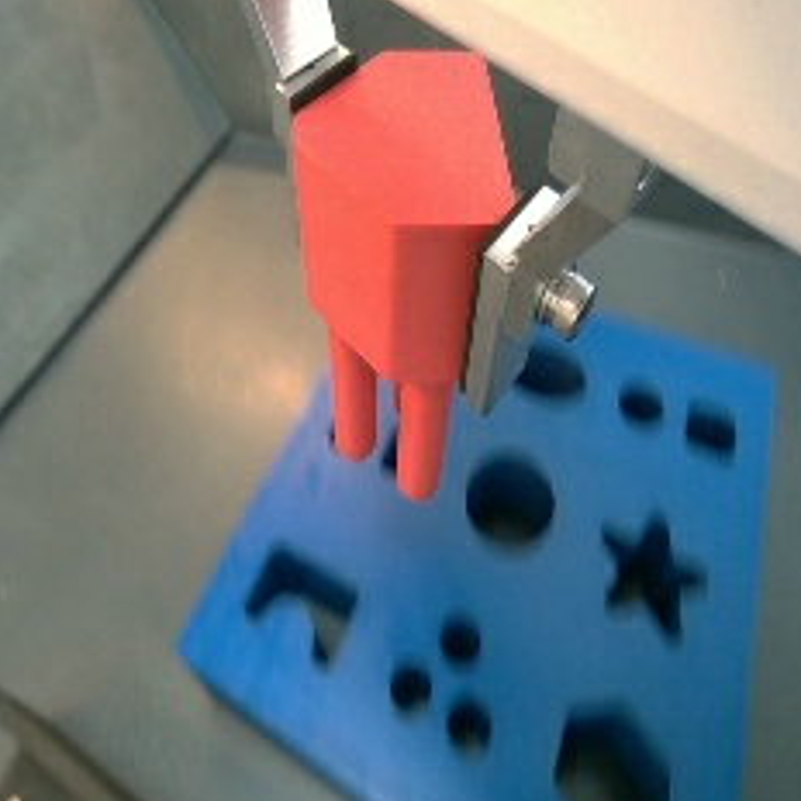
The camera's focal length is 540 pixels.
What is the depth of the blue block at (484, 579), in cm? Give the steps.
True span ≈ 24.0 cm
Opposite edges: (226, 557), (752, 603)
Span in pixels = √((752 − 226)² + (603 − 557)²) = 528 px
Depth = focal length × true span / span in pixels = 540 × 24.0 / 528 = 24.5 cm
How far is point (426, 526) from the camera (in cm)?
26.5
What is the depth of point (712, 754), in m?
0.20
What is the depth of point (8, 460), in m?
0.39
